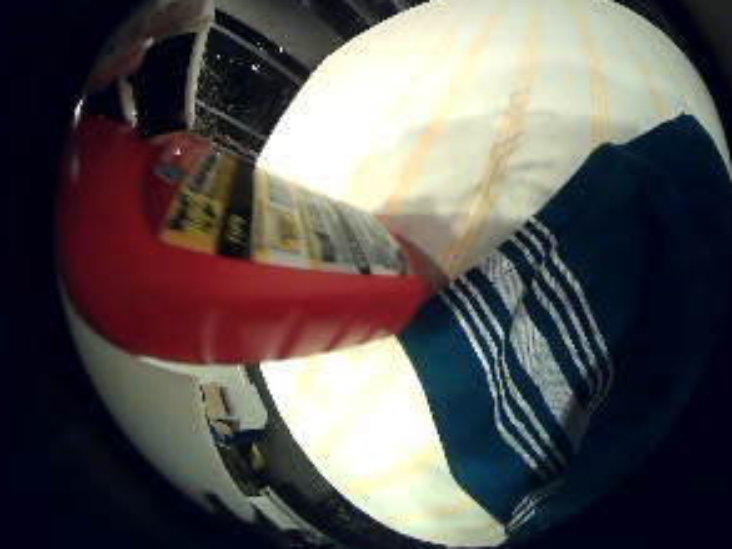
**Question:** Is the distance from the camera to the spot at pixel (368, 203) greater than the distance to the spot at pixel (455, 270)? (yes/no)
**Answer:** yes

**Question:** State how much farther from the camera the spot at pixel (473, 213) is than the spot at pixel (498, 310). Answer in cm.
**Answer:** roughly 2.1 cm

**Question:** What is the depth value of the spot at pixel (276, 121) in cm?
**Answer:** roughly 214.8 cm

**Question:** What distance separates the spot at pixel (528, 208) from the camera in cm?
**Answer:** roughly 7.8 cm

